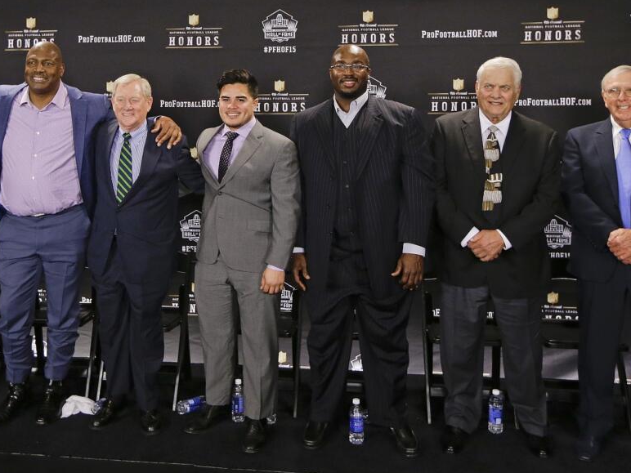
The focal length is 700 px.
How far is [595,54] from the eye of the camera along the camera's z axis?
4.06 metres

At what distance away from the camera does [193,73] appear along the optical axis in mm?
4183

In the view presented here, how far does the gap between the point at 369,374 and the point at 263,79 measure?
1910mm

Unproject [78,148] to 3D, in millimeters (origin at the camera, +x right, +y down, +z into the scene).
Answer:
(-1101, -412, 3195)

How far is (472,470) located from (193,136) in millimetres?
2469

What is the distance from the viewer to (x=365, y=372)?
318 centimetres

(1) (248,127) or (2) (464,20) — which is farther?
(2) (464,20)

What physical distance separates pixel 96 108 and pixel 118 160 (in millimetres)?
335

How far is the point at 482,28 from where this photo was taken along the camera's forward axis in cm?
408

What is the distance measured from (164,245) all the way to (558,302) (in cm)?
233

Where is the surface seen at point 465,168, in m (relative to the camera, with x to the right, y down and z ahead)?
(0.63, -0.29, 3.08)

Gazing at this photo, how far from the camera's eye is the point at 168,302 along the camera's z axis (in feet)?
14.7

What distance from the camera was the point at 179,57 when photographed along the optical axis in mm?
4170

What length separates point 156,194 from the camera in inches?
122

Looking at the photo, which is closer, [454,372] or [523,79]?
[454,372]

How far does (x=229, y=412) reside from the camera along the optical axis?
3.39 m

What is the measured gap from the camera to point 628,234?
301 centimetres

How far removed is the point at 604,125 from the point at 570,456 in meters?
1.41

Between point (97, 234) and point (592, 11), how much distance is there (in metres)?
2.93

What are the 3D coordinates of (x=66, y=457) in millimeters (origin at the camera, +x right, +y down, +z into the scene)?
(-1047, 931, 2880)

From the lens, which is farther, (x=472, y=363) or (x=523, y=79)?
(x=523, y=79)
